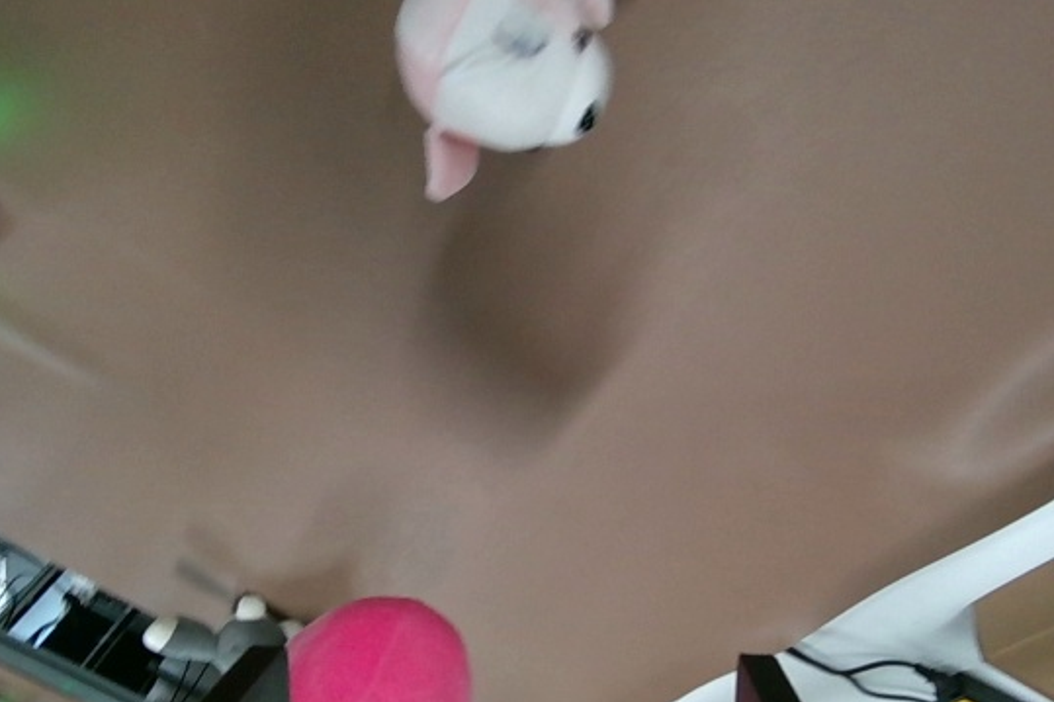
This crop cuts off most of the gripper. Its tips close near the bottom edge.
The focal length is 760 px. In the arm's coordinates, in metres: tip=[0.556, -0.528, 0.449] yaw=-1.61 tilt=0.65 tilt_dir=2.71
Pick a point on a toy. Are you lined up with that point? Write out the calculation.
Toy: at (505, 67)
Spot straight below the gripper: (725, 105)
Gap right in the image ~ -0.107 m
Gap up in the image ~ 0.045 m
Image right, in the arm's axes = (cos(yaw), sin(yaw)) = (cos(-1.61), sin(-1.61)) = (-0.039, -0.999)
Image up, in the arm's axes = (-sin(yaw), cos(yaw)) = (0.999, -0.039)
Move = gap right * image right + gap up * image up = -0.107 * (-0.039, -0.999) + 0.045 * (0.999, -0.039) = (0.049, 0.105) m
Goal = tip + move = (0.556, -0.528) + (0.049, 0.105) = (0.605, -0.423) m
Distance to move = sqrt(0.049**2 + 0.105**2) = 0.116 m
Lined up (within 0.02 m)? 0.116 >= 0.02, so no
